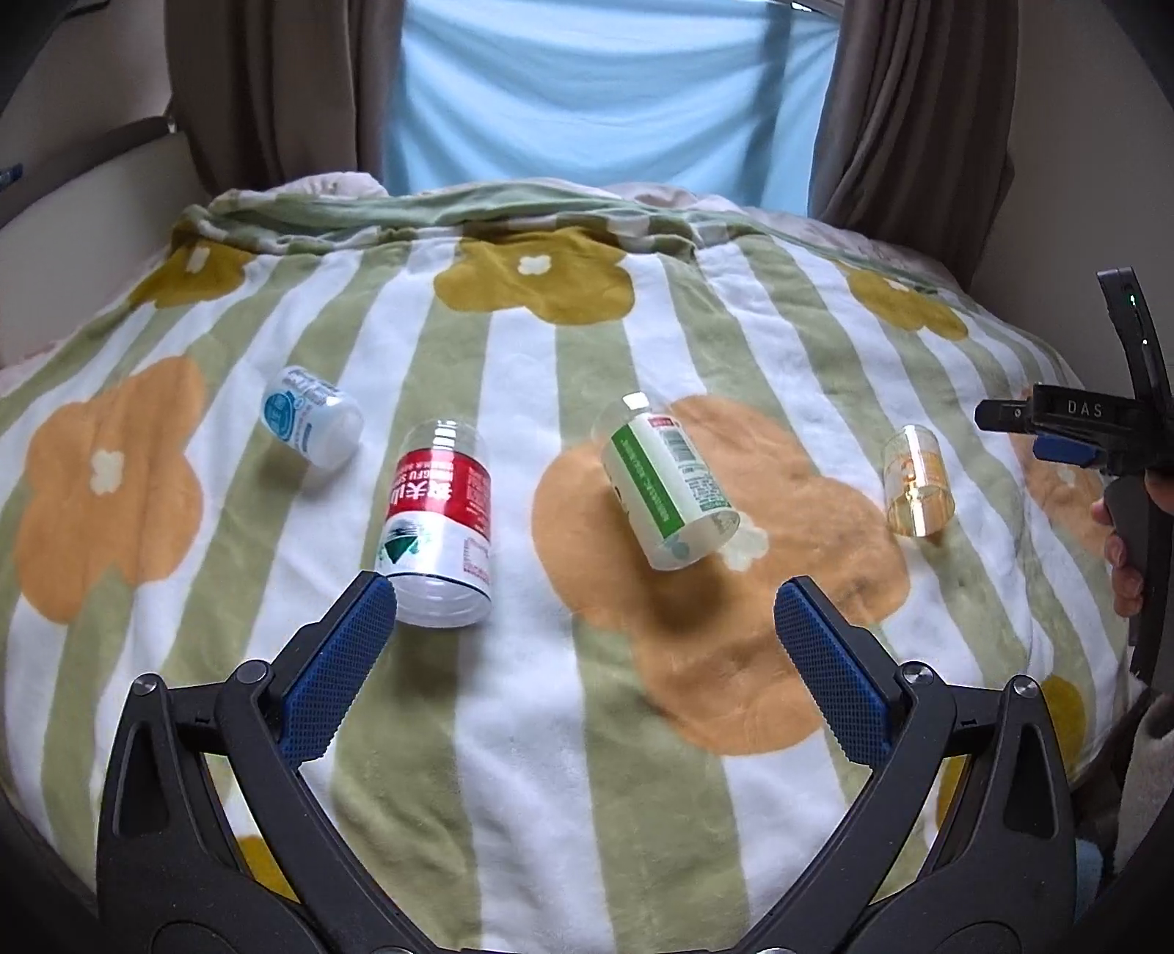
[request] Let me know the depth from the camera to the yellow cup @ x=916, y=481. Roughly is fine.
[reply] around 11in
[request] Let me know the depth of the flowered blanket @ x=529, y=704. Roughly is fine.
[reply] around 8in
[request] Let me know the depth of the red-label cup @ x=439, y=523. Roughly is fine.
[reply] around 9in
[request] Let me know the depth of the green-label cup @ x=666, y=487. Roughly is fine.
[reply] around 10in
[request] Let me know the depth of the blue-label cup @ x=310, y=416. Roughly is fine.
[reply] around 11in
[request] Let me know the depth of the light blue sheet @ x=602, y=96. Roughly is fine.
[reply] around 33in
